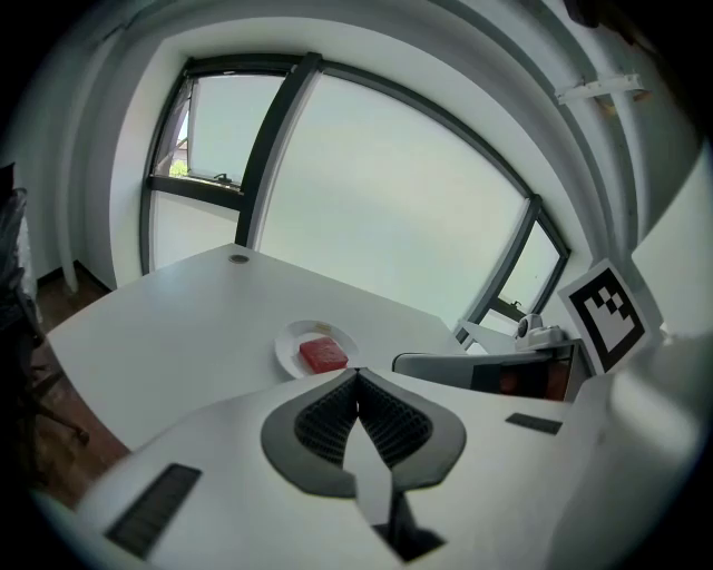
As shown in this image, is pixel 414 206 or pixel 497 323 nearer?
pixel 414 206

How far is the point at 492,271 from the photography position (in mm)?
1027

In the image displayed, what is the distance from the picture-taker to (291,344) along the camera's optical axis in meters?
0.26

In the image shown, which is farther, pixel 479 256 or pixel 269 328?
pixel 479 256

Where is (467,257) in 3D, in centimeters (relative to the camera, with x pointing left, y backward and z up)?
(-73.5, -98.1, 17.9)

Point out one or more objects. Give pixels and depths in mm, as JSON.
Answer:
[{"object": "plate", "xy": [293, 347], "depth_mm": 256}, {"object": "meat", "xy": [324, 354], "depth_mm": 252}]

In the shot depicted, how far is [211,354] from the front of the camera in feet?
0.60

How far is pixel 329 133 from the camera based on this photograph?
66.5 centimetres

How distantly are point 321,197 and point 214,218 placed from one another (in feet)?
2.13

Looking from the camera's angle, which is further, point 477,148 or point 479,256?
point 479,256

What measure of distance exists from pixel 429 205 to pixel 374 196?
313 millimetres

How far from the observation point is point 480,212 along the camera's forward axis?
33.93 inches

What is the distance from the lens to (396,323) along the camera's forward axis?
1.576 feet

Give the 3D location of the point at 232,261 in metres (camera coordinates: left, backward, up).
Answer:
(0.358, -0.422, 0.069)

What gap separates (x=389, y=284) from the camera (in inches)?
40.10

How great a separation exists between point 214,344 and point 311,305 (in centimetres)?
22.7

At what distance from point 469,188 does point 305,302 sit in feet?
3.56

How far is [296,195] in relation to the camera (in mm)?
782
